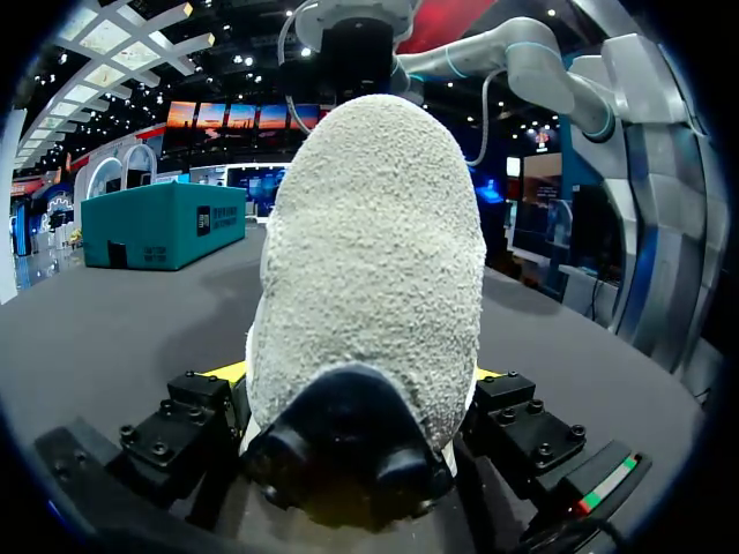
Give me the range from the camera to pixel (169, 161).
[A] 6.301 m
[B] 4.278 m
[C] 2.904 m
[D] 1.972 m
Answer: [B]
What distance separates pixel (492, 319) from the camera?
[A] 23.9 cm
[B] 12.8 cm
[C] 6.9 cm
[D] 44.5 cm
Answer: [A]
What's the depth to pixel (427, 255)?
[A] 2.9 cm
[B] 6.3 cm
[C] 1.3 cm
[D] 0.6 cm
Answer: [B]
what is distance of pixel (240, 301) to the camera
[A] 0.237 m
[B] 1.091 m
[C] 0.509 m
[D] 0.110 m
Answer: [A]
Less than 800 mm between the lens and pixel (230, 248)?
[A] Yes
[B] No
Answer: [A]
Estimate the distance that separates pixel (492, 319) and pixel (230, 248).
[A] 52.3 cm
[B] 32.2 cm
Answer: [A]
